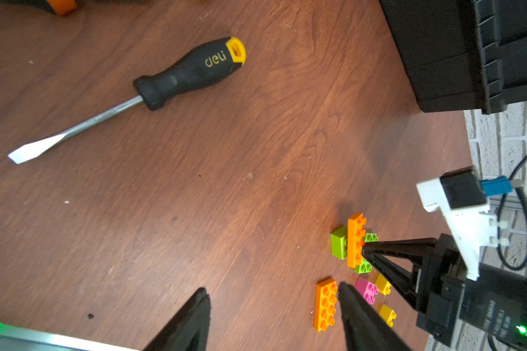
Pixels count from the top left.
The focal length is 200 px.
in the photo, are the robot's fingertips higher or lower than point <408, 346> In the photo, the robot's fingertips appear higher than point <408, 346>.
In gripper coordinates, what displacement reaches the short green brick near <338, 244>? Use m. It's 0.087 meters to the right, 0.116 meters down and 0.147 meters forward in the gripper's frame.
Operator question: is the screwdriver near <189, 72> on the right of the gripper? No
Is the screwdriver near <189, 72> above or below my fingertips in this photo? In the photo, the screwdriver near <189, 72> is above the fingertips.
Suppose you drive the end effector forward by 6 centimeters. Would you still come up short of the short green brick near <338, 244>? Yes
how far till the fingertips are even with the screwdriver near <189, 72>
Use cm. Roughly 10.1 centimeters ahead of the tips.
